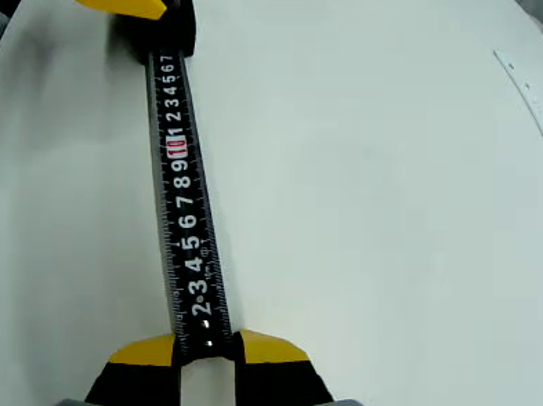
Operator: Given 0.079m, is the surface at (333, 298) nearer the camera than that? True or false?
Robot: False.
Operator: From the surface at (24, 292), how far is the surface at (32, 130)? In m, please. Use a full sentence.
Robot: The actual distance between the surface at (24, 292) and the surface at (32, 130) is close to 0.108m.
Operator: What's the depth to the extended blade @ (180, 173)? In m, please. Use a full sentence.
Robot: From the viewpoint of this photo, the extended blade @ (180, 173) is 0.132m away.
